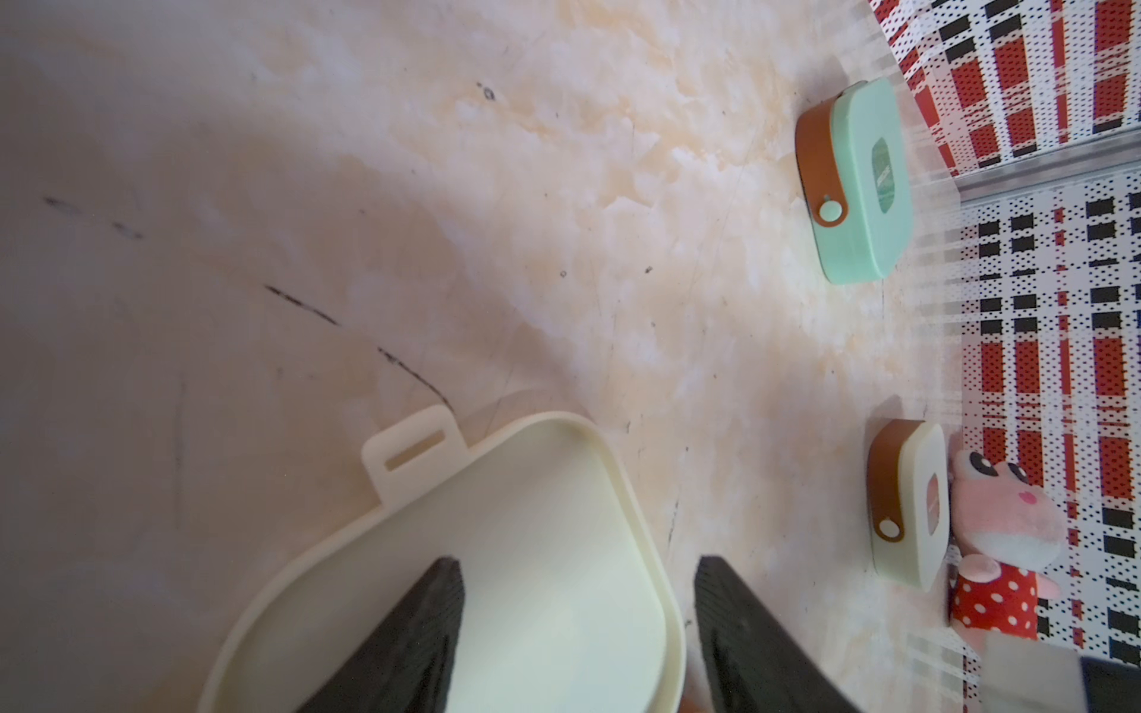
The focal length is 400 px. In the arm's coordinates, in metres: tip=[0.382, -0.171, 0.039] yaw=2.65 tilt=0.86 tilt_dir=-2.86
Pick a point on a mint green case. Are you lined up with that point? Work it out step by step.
Mint green case: pixel (861, 246)
Where the gripper would land if it went straight down: (524, 550)
Offset right in the picture ≈ 0.208 m
Offset up in the picture ≈ 0.119 m
Picture right, in the arm's axes = (cos(yaw), sin(yaw)) = (cos(2.65), sin(2.65)) = (-0.882, 0.472)
Picture up, in the arm's axes = (-sin(yaw), cos(yaw)) = (-0.472, -0.882)
Move = offset right × picture right + offset up × picture up = 0.208 × (-0.882, 0.472) + 0.119 × (-0.472, -0.882) = (-0.240, -0.007) m
Target = tip + move = (0.382, -0.171) + (-0.240, -0.007) = (0.142, -0.178) m
Distance to move = √((-0.240)² + (-0.007)²) = 0.240 m
Lined up (within 0.02 m)? 0.240 ≥ 0.02, so no
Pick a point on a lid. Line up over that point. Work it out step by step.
Lid: pixel (525, 506)
Where the gripper would land if it went straight down: (524, 550)
Offset right in the picture ≈ 0.000 m
Offset up in the picture ≈ 0.011 m
Picture right, in the arm's axes = (cos(yaw), sin(yaw)) = (cos(2.65), sin(2.65)) = (-0.882, 0.472)
Picture up, in the arm's axes = (-sin(yaw), cos(yaw)) = (-0.472, -0.882)
Move = offset right × picture right + offset up × picture up = 0.000 × (-0.882, 0.472) + 0.011 × (-0.472, -0.882) = (-0.005, -0.010) m
Target = tip + move = (0.382, -0.171) + (-0.005, -0.010) = (0.377, -0.181) m
Distance to move = √((-0.005)² + (-0.010)²) = 0.011 m
Lined up to begin with (within 0.02 m)? 0.011 < 0.02, so yes
